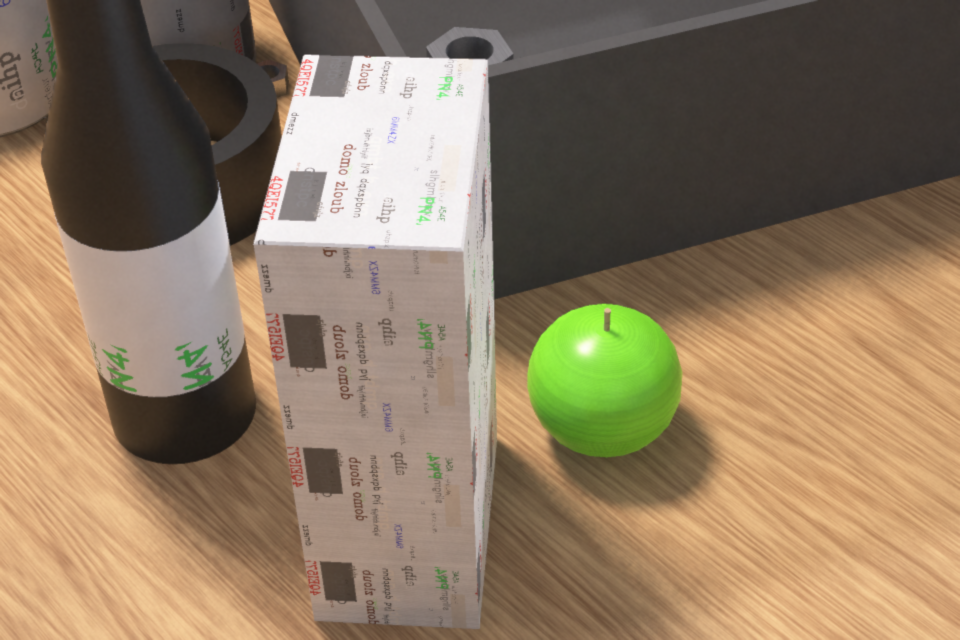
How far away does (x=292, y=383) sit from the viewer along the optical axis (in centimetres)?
51.3

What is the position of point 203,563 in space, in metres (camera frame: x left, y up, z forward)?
(0.105, -0.093, 0.623)

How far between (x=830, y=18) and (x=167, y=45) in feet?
1.031

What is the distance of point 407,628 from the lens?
1.965 ft

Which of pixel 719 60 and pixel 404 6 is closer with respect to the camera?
pixel 719 60

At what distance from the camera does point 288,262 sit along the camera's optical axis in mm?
476

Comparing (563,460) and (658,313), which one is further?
(658,313)

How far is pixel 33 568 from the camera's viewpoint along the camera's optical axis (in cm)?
62.3

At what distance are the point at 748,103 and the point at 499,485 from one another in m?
0.197

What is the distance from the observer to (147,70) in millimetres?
552

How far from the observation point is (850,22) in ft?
2.253

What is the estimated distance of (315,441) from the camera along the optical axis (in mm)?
531

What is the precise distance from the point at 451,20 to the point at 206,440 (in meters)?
0.318

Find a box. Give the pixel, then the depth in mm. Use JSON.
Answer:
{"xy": [386, 333], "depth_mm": 494}

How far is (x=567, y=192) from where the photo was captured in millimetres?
695

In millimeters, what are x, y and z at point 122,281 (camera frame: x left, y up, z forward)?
(129, 14, 589)

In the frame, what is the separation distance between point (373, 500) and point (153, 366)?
0.120 meters

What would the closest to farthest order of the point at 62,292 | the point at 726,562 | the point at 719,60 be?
the point at 726,562 → the point at 719,60 → the point at 62,292
